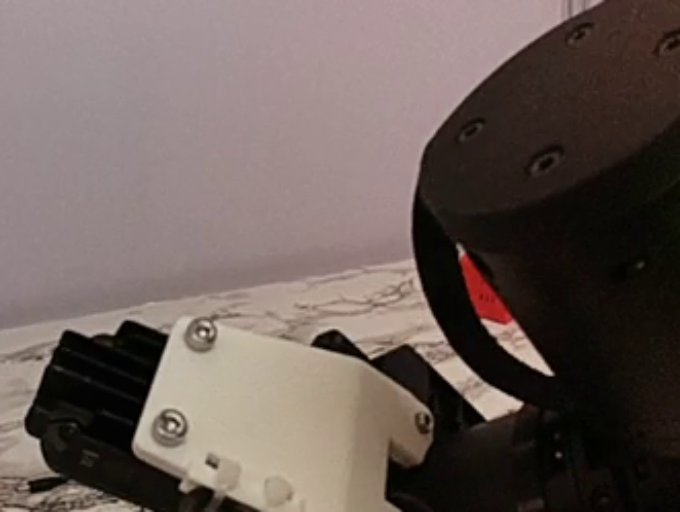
[request] From the surface at (372,50), how far is the surface at (596,494) (cm)?
[reply] 72.6
[request] The surface at (401,163) closer than 50 cm to the lens? Reply YES or NO.
[reply] NO.
[request] Estimate how far from the lens the surface at (596,494) is. Answer in cm.
[reply] 13.1
[request] Which is closer: the surface at (268,155), the surface at (329,360)?
[reply] surface at (329,360)
[request] How far off is the surface at (401,56) from whoever took this picture (cm)?
[reply] 81.8
[request] Quick one: depth of the surface at (372,50) (cm)?
[reply] 79.7
[request] For this image, determine the depth of the surface at (317,81). Answer in cm.
[reply] 77.3
